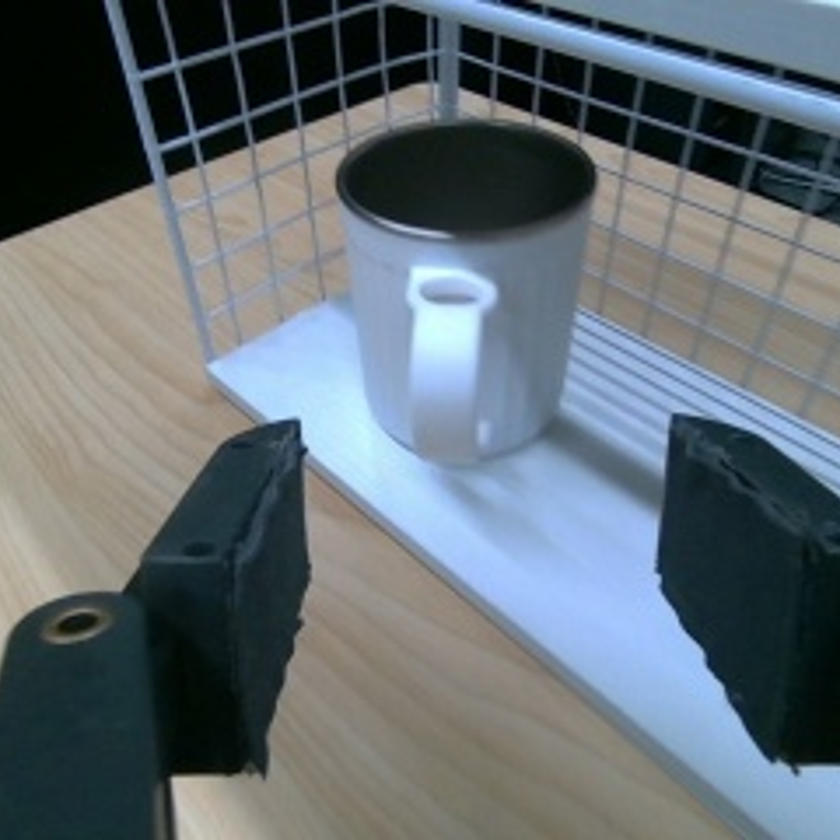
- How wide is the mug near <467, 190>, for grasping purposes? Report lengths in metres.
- Probably around 0.079 m.
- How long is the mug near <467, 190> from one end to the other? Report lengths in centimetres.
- I'd put the mug near <467, 190> at 12.7 cm.
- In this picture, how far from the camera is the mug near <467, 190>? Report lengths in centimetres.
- I'd say 29.8 cm.
